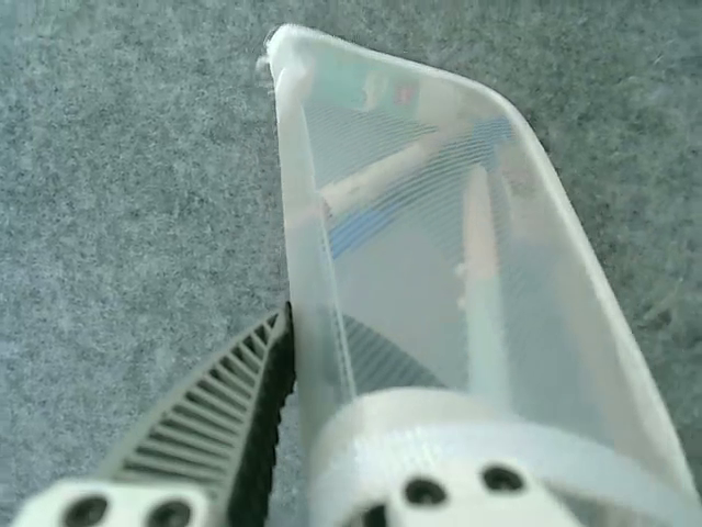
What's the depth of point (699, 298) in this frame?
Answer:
That's 25.9 cm.
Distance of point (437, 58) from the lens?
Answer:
It's about 25.0 cm away.
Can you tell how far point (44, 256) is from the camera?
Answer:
It's roughly 24.7 cm from the lens.
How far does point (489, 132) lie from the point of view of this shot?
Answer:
Somewhere near 24.2 cm.
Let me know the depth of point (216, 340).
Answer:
It's roughly 24.9 cm from the lens.
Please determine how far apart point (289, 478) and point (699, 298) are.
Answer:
It comes to 23.4 cm.
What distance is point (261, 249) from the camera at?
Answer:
24.8 cm.
